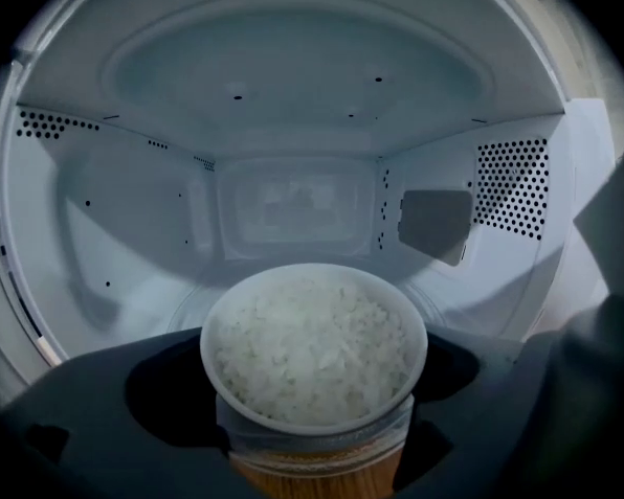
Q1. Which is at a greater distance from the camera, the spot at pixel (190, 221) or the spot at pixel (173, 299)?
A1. the spot at pixel (190, 221)

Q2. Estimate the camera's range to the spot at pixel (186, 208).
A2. 18.5 centimetres

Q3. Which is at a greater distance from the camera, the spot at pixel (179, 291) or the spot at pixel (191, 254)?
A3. the spot at pixel (191, 254)

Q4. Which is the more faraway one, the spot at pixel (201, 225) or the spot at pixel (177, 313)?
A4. the spot at pixel (201, 225)

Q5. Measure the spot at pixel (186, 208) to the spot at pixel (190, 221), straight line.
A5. 1.8 centimetres

